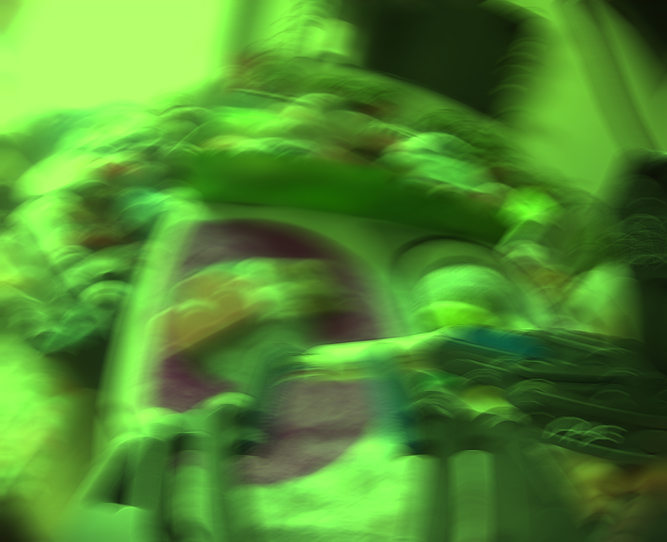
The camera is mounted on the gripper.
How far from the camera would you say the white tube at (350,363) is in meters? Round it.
0.12 m

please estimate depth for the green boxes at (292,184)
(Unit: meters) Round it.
0.28 m

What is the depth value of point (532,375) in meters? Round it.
0.07 m

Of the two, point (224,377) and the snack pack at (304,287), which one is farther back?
the snack pack at (304,287)

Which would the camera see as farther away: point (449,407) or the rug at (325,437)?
the rug at (325,437)

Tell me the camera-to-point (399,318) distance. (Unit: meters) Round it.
0.23 m

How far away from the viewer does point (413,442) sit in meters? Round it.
0.06 m

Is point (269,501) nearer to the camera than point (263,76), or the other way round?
point (269,501)

